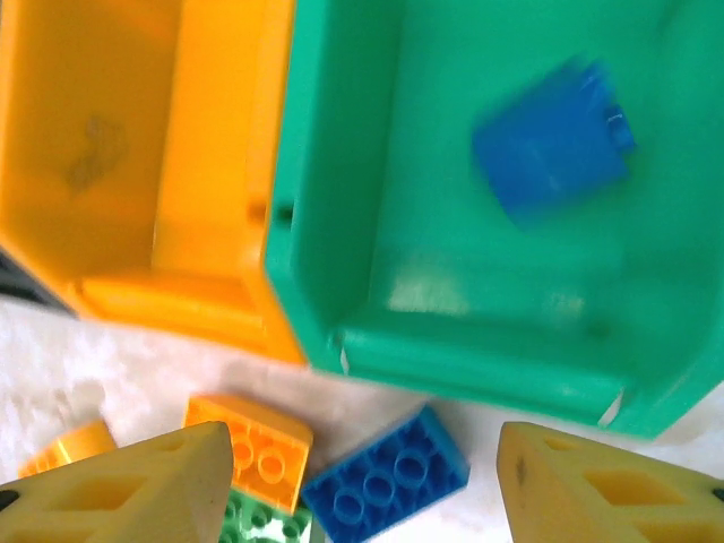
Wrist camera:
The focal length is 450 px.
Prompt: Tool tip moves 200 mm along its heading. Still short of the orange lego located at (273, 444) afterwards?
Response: no

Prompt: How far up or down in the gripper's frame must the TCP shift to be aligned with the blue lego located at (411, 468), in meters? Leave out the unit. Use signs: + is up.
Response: -0.075

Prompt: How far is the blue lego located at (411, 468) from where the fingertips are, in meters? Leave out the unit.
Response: 0.097

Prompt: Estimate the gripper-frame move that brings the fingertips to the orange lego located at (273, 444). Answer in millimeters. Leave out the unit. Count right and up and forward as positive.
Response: -40, -81, 77

